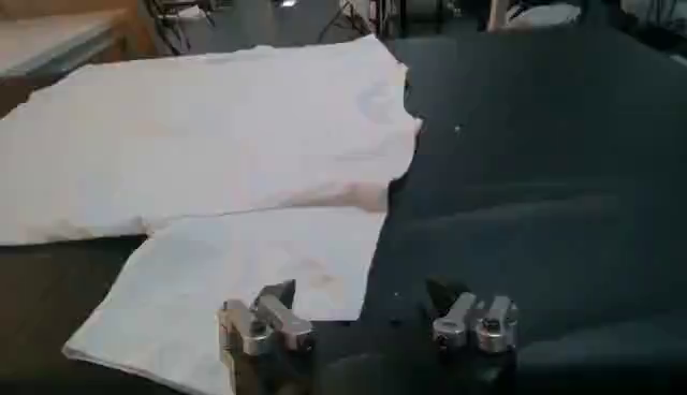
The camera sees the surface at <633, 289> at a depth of 9.6 in.
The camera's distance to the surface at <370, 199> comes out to 12.8 in.
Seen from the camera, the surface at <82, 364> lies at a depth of 8.6 in.
